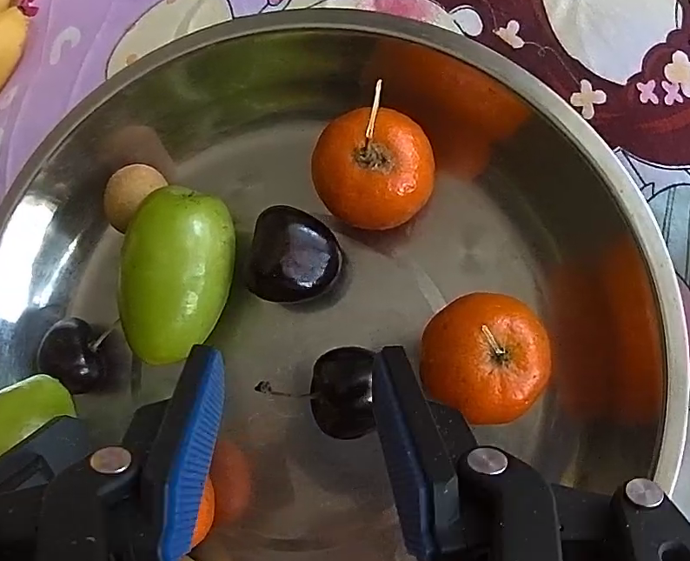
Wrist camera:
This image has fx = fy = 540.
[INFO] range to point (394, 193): 15 cm
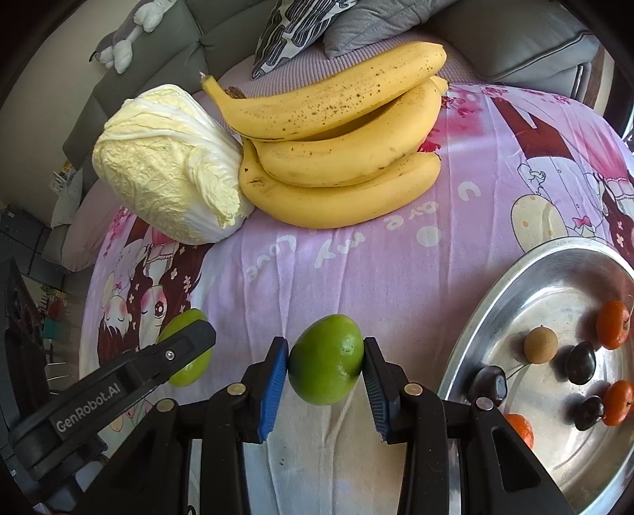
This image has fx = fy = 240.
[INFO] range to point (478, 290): 14 cm
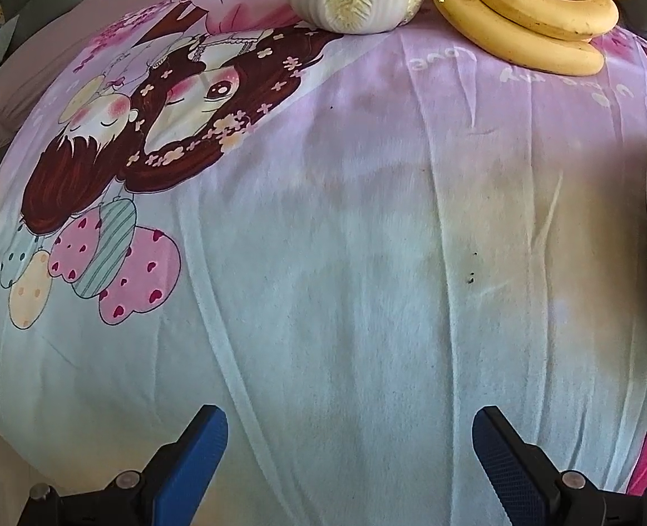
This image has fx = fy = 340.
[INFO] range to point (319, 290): 17 cm
